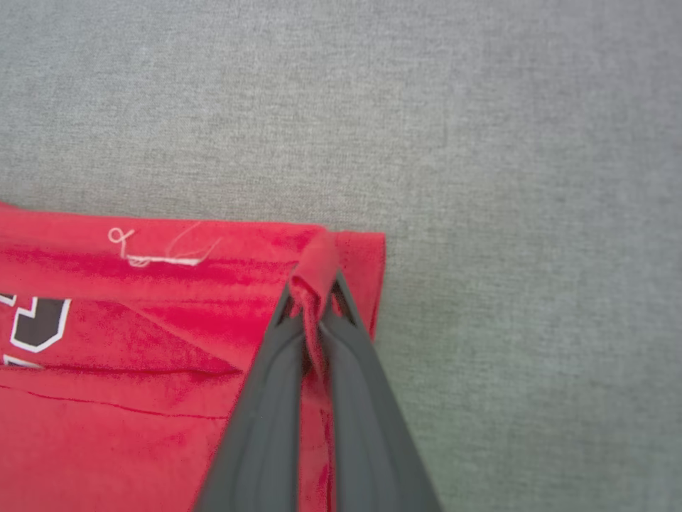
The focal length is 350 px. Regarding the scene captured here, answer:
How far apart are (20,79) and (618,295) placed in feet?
1.050

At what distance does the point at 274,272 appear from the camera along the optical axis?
133mm

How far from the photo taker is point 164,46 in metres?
0.177

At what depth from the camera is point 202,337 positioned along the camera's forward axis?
0.463 feet

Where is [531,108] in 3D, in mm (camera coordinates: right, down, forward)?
(81, -63, 153)

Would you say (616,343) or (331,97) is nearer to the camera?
(616,343)

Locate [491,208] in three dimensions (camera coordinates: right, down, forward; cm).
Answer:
(6.1, -1.9, 14.6)

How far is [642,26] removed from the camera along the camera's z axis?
159mm

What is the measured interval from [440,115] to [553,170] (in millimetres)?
51

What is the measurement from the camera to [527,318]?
13.9 cm

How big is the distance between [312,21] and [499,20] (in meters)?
0.088

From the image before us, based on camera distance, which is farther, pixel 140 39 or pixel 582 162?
pixel 140 39

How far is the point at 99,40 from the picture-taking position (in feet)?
0.601

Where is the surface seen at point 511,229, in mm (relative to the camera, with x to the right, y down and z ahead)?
(67, -11, 144)

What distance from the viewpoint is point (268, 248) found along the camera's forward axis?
5.20 inches

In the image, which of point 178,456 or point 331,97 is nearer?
point 178,456

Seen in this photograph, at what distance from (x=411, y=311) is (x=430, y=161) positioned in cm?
6.3

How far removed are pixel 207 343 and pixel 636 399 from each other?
16.4cm

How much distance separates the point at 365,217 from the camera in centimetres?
14.8

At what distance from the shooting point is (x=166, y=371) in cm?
14.5

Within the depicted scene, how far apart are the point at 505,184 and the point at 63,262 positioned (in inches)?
7.81
